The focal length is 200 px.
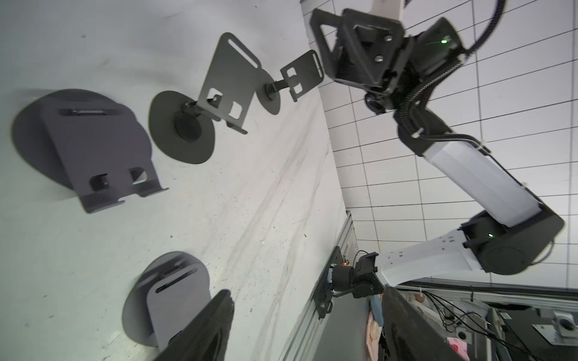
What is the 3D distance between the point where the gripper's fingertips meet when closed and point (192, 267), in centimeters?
18.3

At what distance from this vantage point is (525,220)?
312 millimetres

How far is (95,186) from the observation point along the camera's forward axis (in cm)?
16.7

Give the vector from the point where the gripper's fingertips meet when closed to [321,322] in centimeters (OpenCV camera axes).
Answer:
(5.4, 27.5, 40.5)

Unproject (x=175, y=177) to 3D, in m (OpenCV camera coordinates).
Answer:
(-0.146, -0.004, 0.238)

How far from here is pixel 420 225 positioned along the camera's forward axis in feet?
2.31

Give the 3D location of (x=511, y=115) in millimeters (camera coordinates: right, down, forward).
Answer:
(554, -163, 529)

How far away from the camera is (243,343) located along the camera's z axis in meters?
0.29

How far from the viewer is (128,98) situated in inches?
8.17

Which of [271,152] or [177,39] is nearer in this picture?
[177,39]

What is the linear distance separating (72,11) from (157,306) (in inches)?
10.24

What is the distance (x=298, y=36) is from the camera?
60.0 cm

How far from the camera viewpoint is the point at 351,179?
0.76 meters

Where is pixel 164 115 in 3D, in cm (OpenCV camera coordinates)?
(-15.7, -7.2, 23.6)

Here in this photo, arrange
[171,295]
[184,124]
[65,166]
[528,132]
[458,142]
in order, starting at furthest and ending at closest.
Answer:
[528,132] → [458,142] → [184,124] → [171,295] → [65,166]

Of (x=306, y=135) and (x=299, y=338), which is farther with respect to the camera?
(x=306, y=135)

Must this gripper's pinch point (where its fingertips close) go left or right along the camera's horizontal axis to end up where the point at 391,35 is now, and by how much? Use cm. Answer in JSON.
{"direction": "right", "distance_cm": 10.4}

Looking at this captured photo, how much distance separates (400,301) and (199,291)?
0.23 m

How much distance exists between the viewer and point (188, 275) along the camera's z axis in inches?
8.73

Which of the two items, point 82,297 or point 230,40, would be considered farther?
point 230,40

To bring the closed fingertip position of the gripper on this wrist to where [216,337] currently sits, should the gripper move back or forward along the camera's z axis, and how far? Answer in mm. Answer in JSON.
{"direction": "back", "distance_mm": 18}

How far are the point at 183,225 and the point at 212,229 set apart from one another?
41mm

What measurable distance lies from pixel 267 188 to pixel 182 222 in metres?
0.17

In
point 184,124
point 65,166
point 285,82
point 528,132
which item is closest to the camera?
point 65,166

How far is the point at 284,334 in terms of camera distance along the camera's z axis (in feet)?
1.23

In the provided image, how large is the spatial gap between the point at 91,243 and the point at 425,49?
43.5 cm

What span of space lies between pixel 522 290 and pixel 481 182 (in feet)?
1.92
